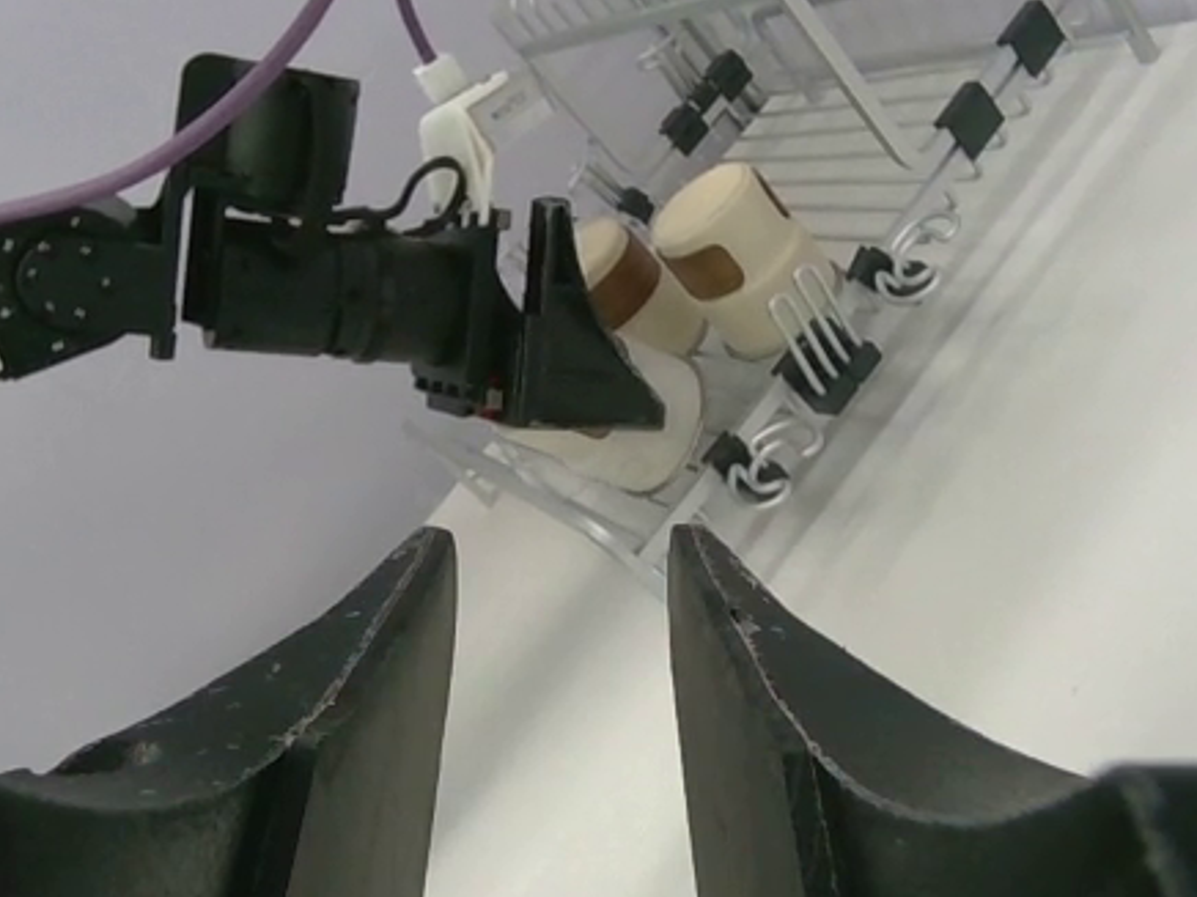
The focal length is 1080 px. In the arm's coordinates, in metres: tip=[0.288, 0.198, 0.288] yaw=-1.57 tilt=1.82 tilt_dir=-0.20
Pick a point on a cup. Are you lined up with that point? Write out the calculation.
Cup: at (731, 242)
Spot straight below the gripper: below the image
Offset right in the image ≈ -0.015 m
Offset up in the image ≈ 0.391 m
Image right, in the arm's axes = (cos(yaw), sin(yaw)) = (cos(-1.57), sin(-1.57)) = (0.001, -1.000)
Image up, in the arm's axes = (-sin(yaw), cos(yaw)) = (1.000, 0.001)
Move = offset right × image right + offset up × image up = -0.015 × (0.001, -1.000) + 0.391 × (1.000, 0.001) = (0.391, 0.015) m
Target = tip + move = (0.288, 0.198) + (0.391, 0.015) = (0.679, 0.213) m
Length of the move = √(0.391² + 0.015²) = 0.391 m
Lined up (within 0.02 m)? 0.391 ≥ 0.02, so no
